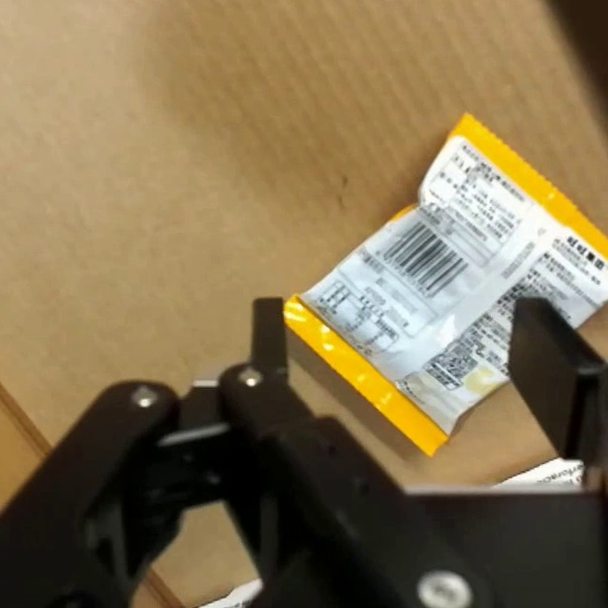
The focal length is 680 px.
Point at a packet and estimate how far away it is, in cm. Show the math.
Location: (402, 318)
Edges: (363, 395), (556, 190)
Size in the image = sqrt((556 - 363)**2 + (395 - 190)**2) = 282 px
Actual size ~ 10.9 cm
Depth = focal length * actual size / size in the image = 680 * 10.9 / 282 = 26.3 cm
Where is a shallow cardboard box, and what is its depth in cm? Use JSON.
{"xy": [56, 142], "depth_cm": 27.9}
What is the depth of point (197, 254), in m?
0.287
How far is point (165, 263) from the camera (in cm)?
29.0
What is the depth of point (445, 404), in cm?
27.5
